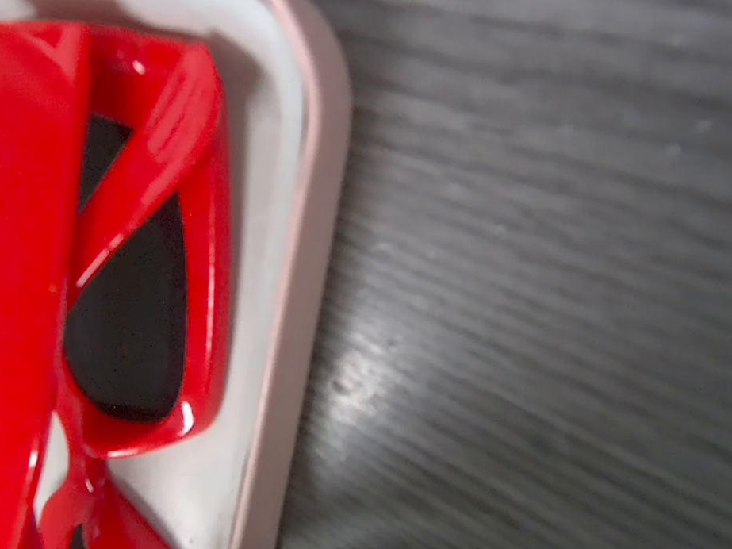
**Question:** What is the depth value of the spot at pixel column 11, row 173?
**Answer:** 6.1 centimeters

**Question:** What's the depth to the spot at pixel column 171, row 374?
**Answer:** 8.0 centimeters

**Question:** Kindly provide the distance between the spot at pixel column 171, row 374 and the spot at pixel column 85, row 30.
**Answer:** 4.7 centimeters

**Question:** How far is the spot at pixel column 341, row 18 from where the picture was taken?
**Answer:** 6.7 centimeters

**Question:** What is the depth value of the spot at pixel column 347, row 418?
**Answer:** 7.9 centimeters

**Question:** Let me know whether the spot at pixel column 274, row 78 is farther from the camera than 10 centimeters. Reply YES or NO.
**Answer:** NO

